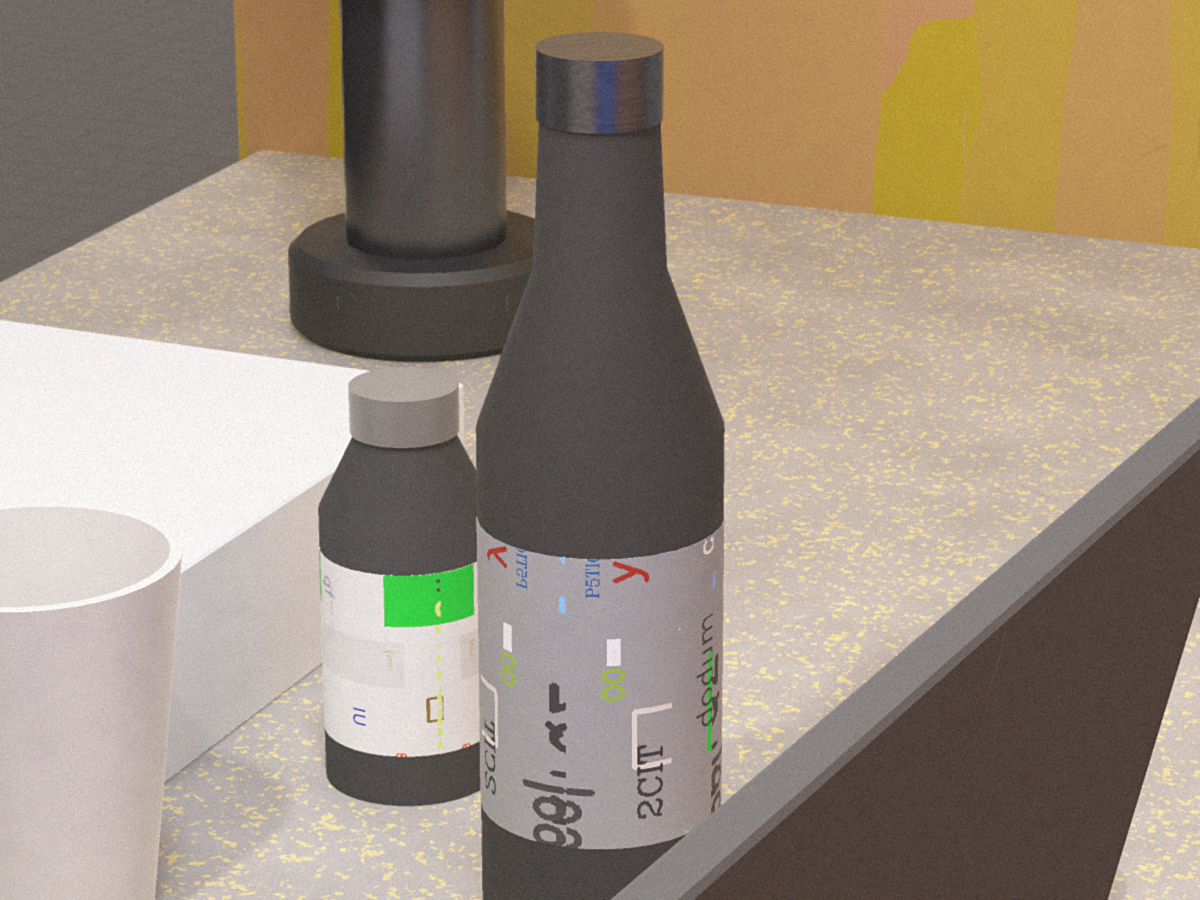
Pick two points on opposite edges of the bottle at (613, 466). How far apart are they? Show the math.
Physical size ≈ 5.9 cm
Endpoints: (476, 466), (723, 466)
Size in pixels = 723 − 476 = 247 px
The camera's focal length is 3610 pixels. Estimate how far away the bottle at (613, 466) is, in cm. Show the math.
Distance from the camera = focal length × physical size ÷ size in pixels = 3610 × 5.9 ÷ 247 = 86.2 cm
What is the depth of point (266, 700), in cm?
105.4
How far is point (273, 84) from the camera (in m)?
1.65
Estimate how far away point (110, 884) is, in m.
0.90
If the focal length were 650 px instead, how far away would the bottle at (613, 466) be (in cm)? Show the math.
Distance from the camera = focal length × physical size ÷ size in pixels = 650 × 5.9 ÷ 247 = 15.5 cm
